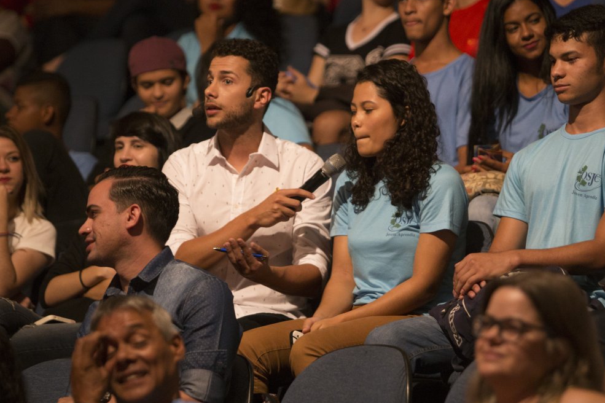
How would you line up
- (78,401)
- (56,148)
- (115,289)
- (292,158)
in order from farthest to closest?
(56,148) → (292,158) → (115,289) → (78,401)

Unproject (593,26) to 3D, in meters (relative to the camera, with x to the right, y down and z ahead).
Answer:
(0.95, -0.57, 6.55)

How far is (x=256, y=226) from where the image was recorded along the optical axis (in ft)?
22.7

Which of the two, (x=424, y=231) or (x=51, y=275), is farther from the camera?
(x=51, y=275)

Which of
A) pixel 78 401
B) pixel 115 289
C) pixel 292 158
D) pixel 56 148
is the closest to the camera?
pixel 78 401

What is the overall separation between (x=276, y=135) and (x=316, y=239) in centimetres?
187

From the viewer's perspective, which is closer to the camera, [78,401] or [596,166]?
[78,401]

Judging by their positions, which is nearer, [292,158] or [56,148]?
[292,158]

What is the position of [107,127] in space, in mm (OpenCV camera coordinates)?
(-1143, -433, 11724)

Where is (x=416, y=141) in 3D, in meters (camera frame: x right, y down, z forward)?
(0.39, -0.21, 6.93)

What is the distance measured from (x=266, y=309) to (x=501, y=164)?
1.07m

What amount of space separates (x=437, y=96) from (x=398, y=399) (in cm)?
344

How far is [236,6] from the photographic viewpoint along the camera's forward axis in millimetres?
11162

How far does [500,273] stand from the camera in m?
5.89

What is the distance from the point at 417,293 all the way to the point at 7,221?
2319mm

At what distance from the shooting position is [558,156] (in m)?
6.52

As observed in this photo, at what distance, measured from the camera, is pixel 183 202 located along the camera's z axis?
7626 millimetres

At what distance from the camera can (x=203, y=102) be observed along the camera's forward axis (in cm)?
897

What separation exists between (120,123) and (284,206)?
7.50 ft

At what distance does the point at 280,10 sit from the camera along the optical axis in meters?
12.3

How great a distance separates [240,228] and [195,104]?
336 cm

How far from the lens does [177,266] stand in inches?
219

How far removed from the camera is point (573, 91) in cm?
646
